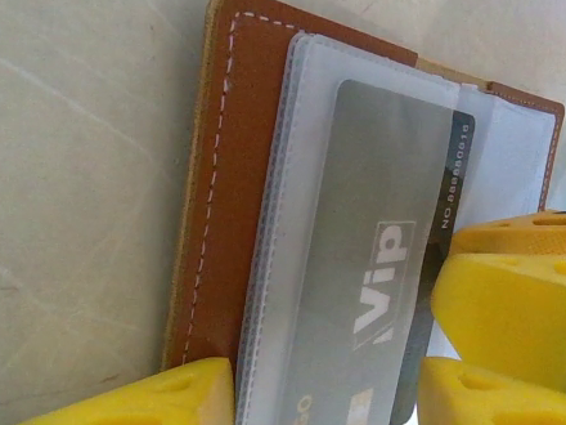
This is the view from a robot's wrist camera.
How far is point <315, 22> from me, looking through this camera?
9.0 cm
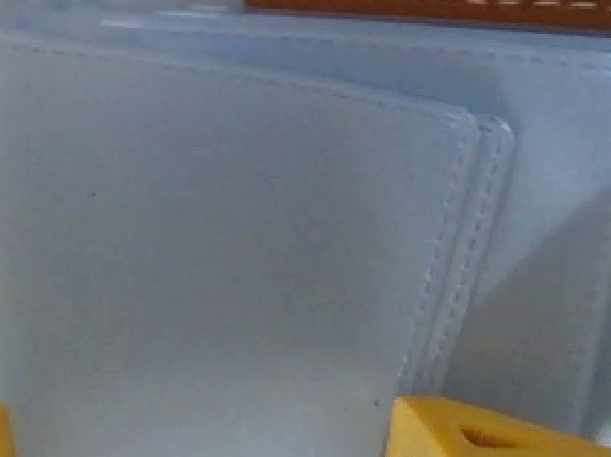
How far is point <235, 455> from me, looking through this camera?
10.3 cm
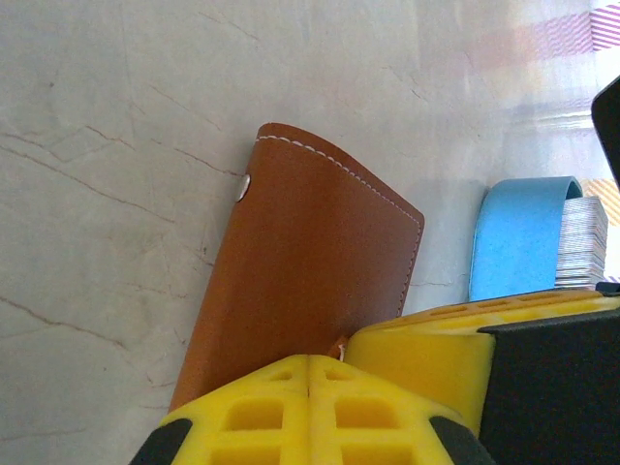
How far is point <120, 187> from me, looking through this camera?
7.3 cm
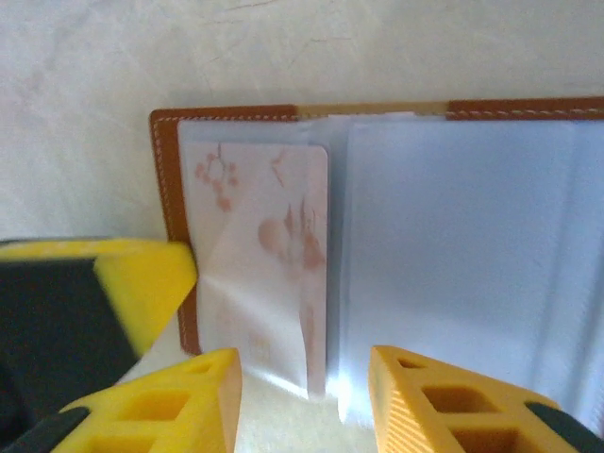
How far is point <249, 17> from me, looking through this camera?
12.0 cm
